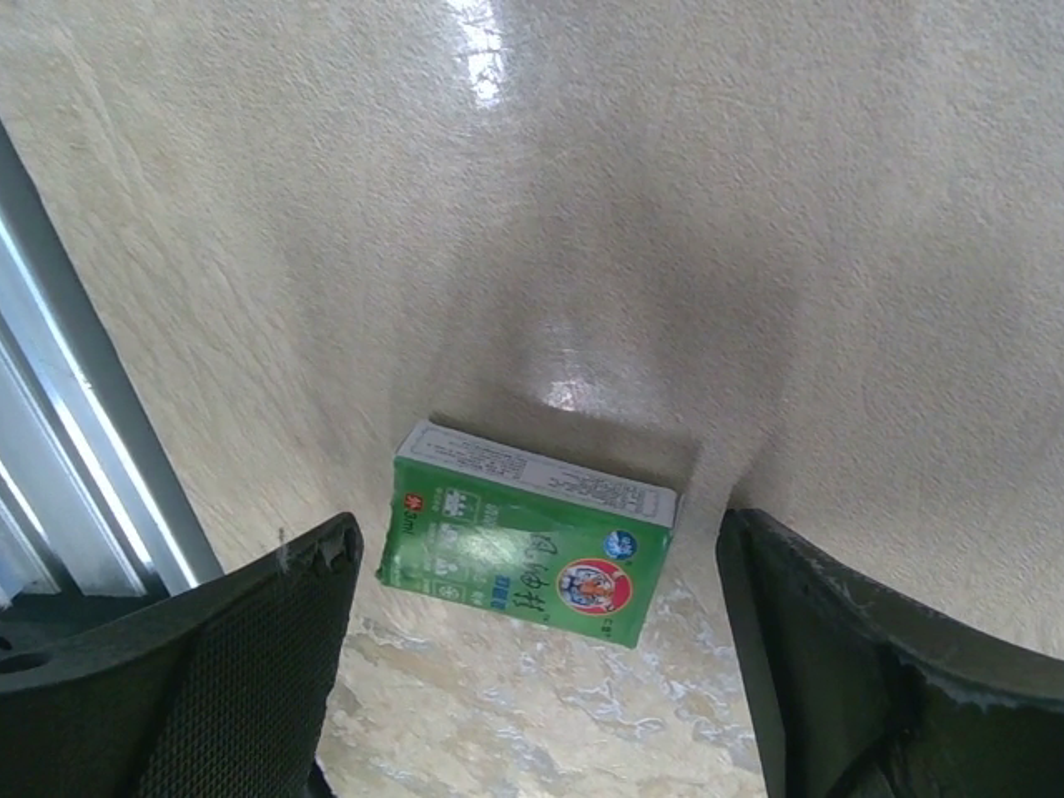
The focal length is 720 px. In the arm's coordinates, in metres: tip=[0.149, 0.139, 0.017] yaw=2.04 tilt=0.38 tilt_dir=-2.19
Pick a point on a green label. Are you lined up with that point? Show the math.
Green label: pixel (504, 549)
Going straight down, the gripper lands at: (553, 526)
Gap right in the image ~ -0.009 m
Gap up in the image ~ -0.001 m
Image right, in the arm's axes = (cos(yaw), sin(yaw)) = (cos(2.04), sin(2.04)) = (-0.452, 0.892)
Image up, in the arm's axes = (-sin(yaw), cos(yaw)) = (-0.892, -0.452)
Move = gap right * image right + gap up * image up = -0.009 * (-0.452, 0.892) + (-0.001) * (-0.892, -0.452) = (0.005, -0.008) m
Target = tip + move = (0.149, 0.139) + (0.005, -0.008) = (0.154, 0.131) m
Length of the move = sqrt(0.005**2 + (-0.008)**2) = 0.009 m
Lined up (within 0.02 m)? 0.009 < 0.02, so yes
